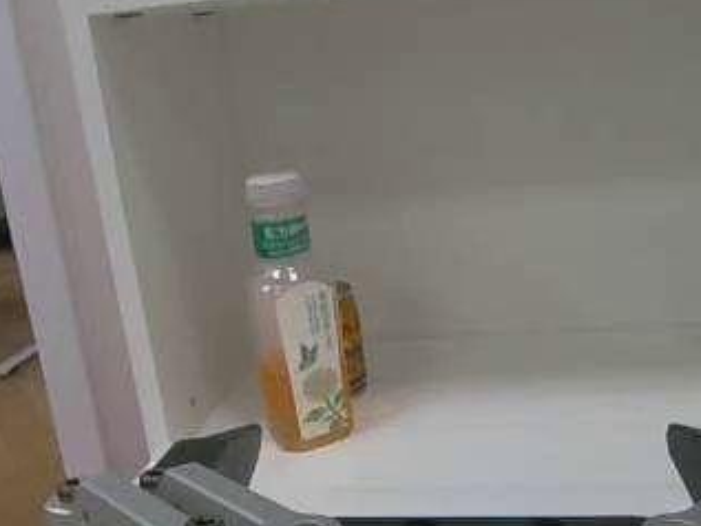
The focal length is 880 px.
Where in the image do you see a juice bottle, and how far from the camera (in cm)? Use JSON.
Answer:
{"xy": [297, 343], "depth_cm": 63.1}

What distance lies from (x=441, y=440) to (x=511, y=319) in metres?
0.218

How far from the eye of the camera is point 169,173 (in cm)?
68.9

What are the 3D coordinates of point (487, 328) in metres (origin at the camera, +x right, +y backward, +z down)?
(0.133, -0.834, 0.063)

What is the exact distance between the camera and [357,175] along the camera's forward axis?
32.30 inches

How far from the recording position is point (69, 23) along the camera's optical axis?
586 millimetres

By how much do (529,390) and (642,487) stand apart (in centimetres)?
17.6

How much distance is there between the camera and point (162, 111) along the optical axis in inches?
26.83

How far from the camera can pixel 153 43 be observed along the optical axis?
67.5 cm

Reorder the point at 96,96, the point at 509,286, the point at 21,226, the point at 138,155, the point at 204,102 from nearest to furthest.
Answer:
the point at 96,96 < the point at 138,155 < the point at 204,102 < the point at 509,286 < the point at 21,226

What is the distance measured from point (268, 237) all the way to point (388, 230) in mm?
224

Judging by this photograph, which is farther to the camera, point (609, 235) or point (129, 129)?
point (609, 235)

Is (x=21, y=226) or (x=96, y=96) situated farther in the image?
(x=21, y=226)

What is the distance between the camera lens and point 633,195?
0.767 meters

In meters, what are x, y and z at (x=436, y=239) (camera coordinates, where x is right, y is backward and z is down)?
(0.082, -0.821, -0.022)

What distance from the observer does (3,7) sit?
2.811 feet

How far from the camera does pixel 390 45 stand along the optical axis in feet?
2.552

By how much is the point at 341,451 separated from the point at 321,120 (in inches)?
12.55
